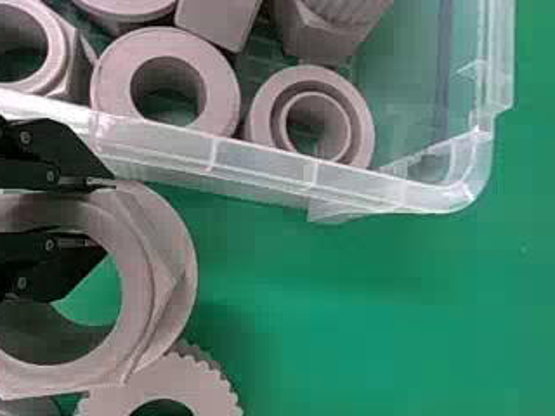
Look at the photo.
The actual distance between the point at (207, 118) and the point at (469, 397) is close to 34 centimeters.
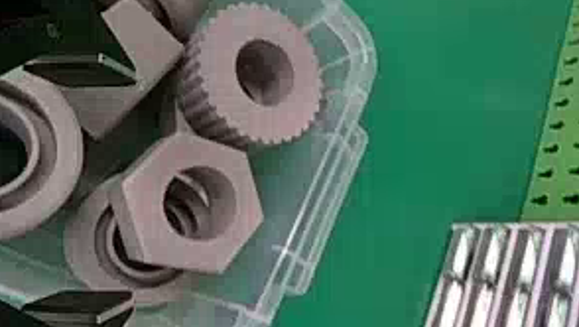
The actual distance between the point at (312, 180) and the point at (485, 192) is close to 44 centimeters.
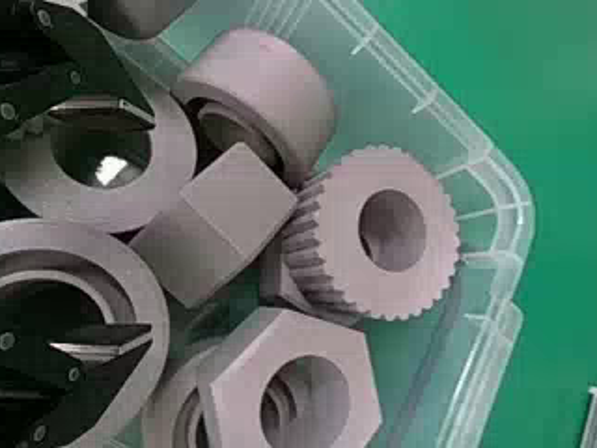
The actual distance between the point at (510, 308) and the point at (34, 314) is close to 27 centimeters.
